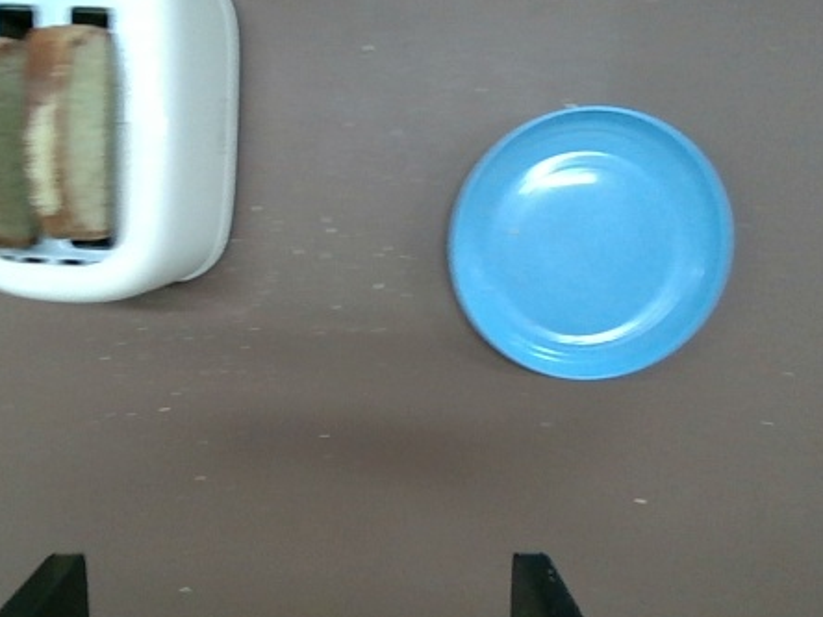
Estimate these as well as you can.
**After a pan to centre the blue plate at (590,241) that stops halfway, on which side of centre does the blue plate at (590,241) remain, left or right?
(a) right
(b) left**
(a)

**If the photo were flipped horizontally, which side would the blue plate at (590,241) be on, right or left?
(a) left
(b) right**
(a)

